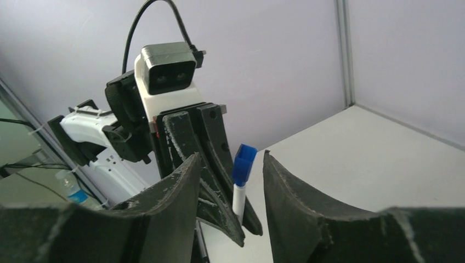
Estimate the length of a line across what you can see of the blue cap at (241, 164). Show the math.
True span ≈ 1.2 cm
Edges: (234, 162), (251, 168)
Span in pixels = sqrt((251 - 234)^2 + (168 - 162)^2) = 18 px
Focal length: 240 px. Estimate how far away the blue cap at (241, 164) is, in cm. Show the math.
Depth = focal length * true span / span in pixels = 240 * 1.2 / 18 = 16.0 cm
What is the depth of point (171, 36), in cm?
68.7
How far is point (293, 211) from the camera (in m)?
0.076
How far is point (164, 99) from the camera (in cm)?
22.4
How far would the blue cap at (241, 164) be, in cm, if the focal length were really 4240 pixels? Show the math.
Depth = focal length * true span / span in pixels = 4240 * 1.2 / 18 = 282.7 cm
